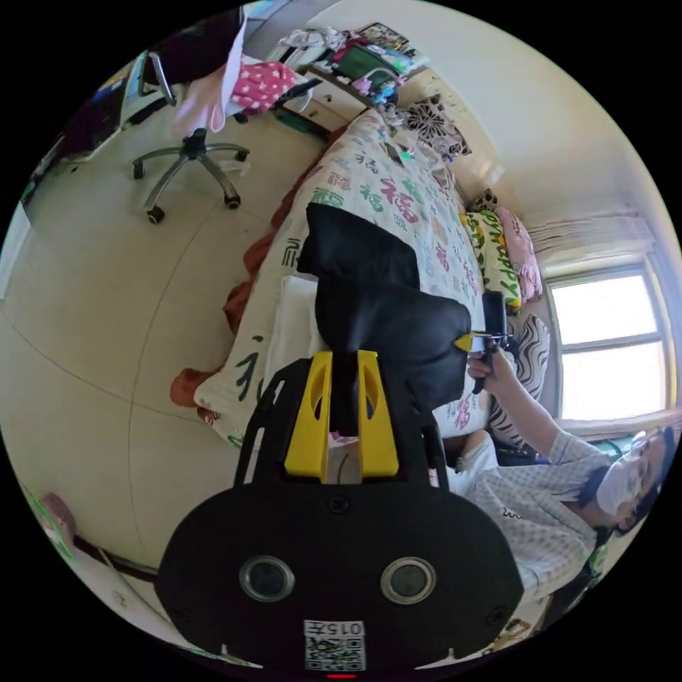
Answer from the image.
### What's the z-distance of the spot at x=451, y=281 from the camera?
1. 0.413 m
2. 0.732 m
2

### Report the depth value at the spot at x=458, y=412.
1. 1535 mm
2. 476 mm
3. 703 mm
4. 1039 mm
3

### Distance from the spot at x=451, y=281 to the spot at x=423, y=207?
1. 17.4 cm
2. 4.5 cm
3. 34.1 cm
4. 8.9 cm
3

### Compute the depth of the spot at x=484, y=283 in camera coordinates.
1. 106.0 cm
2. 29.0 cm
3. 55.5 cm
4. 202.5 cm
1

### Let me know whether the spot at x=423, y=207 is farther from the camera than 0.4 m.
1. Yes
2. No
1

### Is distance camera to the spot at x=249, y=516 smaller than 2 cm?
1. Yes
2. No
2

